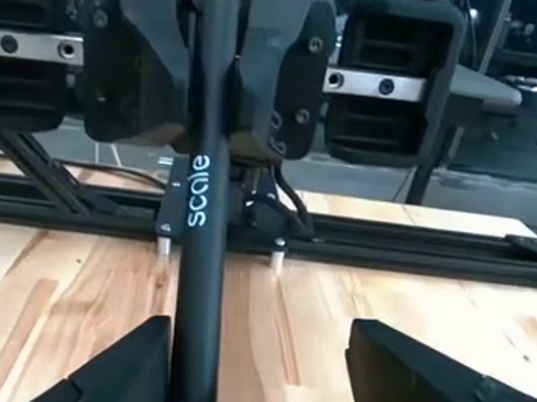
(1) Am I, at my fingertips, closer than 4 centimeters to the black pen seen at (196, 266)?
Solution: yes
